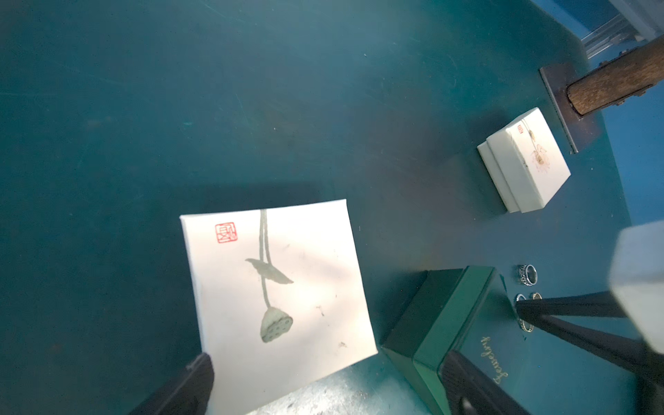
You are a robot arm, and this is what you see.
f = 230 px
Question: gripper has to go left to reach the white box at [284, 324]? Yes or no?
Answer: Yes.

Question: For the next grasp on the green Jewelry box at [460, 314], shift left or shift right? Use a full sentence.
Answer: With the gripper as reference, the green Jewelry box at [460, 314] sits to the right.

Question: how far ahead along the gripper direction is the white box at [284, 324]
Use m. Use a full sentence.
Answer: The approach-axis offset between the TCP and the white box at [284, 324] is 0.017 meters.

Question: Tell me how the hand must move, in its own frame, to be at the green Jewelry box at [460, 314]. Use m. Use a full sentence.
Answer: The gripper should go 0.083 meters right, 0.029 meters down and 0.044 meters forward.

